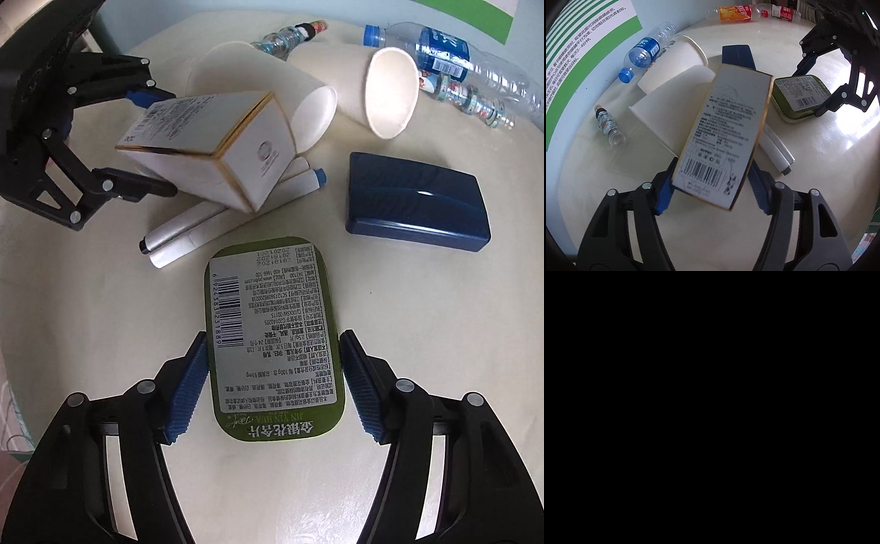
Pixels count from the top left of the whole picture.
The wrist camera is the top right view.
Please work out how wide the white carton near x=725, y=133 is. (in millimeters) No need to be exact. approximately 45mm
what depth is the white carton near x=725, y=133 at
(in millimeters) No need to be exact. approximately 83mm
